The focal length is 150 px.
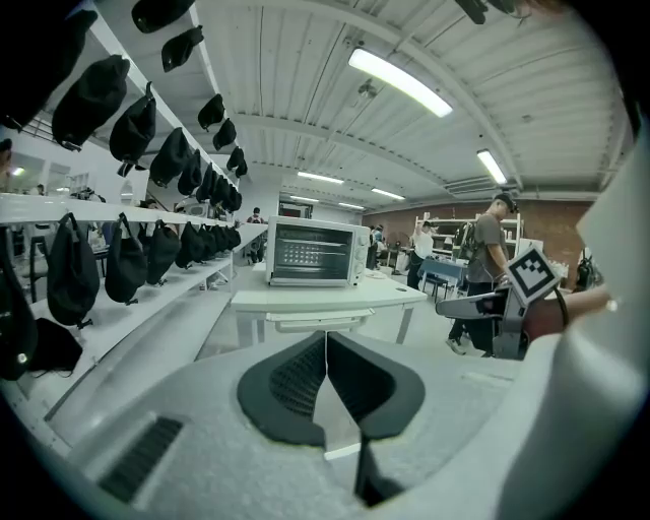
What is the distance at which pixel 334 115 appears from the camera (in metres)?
1.875

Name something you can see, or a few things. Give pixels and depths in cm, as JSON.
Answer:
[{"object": "table", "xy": [335, 300], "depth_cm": 50.6}, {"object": "toaster oven", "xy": [315, 252], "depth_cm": 62.7}]

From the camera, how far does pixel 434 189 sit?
3.823 m

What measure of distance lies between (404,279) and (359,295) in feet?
13.291

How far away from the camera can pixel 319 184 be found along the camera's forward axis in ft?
14.593

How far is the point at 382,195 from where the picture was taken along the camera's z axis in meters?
4.716

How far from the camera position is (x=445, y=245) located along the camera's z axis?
3586 millimetres

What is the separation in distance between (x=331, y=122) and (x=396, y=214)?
389.2cm

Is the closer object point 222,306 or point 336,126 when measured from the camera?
point 222,306

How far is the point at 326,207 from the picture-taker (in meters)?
5.129

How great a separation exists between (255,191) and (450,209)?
18.942 feet

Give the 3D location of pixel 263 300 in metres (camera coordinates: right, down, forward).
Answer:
(-0.186, 0.133, 0.446)

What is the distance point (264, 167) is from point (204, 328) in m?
4.250

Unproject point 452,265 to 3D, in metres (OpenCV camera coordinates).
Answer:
(2.182, 0.143, 2.165)

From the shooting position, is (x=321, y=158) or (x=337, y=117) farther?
(x=321, y=158)

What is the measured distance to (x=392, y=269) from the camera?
193.21 inches

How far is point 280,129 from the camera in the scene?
2042 millimetres

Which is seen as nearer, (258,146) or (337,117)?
(337,117)
